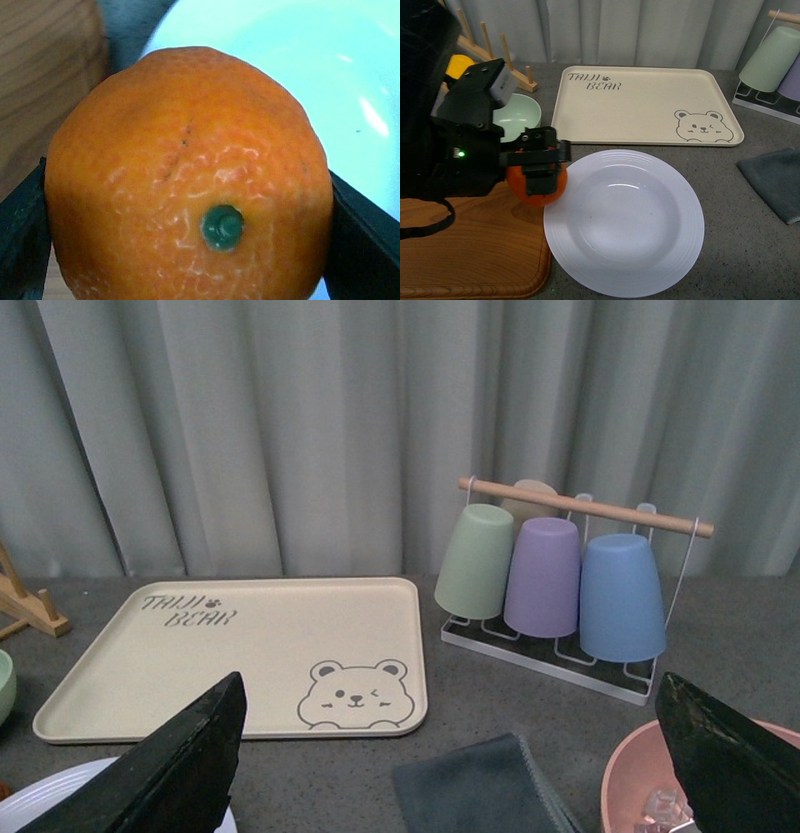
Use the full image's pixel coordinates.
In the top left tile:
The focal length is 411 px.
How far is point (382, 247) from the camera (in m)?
0.07
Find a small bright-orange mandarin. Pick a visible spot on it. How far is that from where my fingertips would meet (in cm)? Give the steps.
Where the fingertips would meet: pixel (183, 182), depth ≈ 10.2 cm
Small bright-orange mandarin: pixel (189, 185), depth ≈ 7.4 cm
Forward = object depth − fingertip depth = 7.4 − 10.2 = -2.8 cm
Right of the fingertips ≈ -0.2 cm
Down from the fingertips ≈ -0.4 cm
Straight-line distance = √(forward² + right² + down²) = √((-2.8)² + (-0.2)² + (-0.4)²) = 2.8 cm
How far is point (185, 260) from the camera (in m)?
0.07
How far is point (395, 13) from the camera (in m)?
0.22
